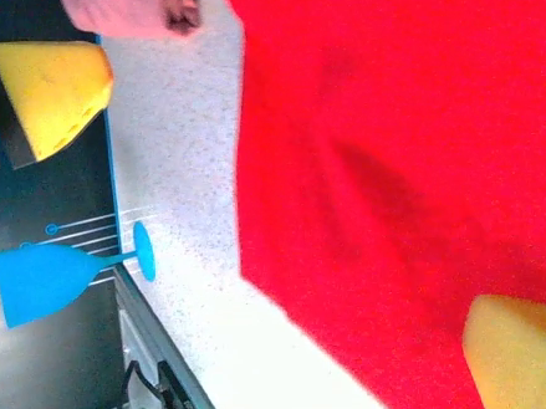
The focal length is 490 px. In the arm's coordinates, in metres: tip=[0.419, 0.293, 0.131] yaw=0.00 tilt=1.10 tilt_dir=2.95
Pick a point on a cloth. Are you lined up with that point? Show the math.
Cloth: pixel (424, 147)
Where the gripper would land, going straight down: (535, 214)
Gap right in the picture: about -0.035 m
Gap up in the picture: about 0.012 m
Picture right, in the arm's axes = (cos(yaw), sin(yaw)) = (cos(0.00), sin(0.00)) = (1.000, 0.000)
Picture up, in the arm's axes = (-sin(yaw), cos(yaw)) = (0.000, 1.000)
Move = gap right * picture right + gap up * picture up = -0.035 * (1.000, 0.000) + 0.012 * (0.000, 1.000) = (-0.035, 0.012) m
Goal = tip + move = (0.419, 0.293) + (-0.035, 0.012) = (0.384, 0.305) m
Distance to move = sqrt((-0.035)^2 + 0.012^2) = 0.037 m
Lined up (within 0.02 m)? 0.037 >= 0.02, so no
